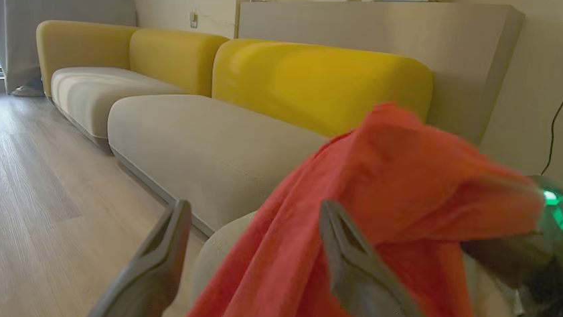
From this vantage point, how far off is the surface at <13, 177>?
1.39 meters
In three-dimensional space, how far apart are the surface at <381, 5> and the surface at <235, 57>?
0.75 meters
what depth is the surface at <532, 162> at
1.33 meters
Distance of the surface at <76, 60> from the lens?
2.49 meters
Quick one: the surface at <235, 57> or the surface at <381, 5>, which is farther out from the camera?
the surface at <235, 57>
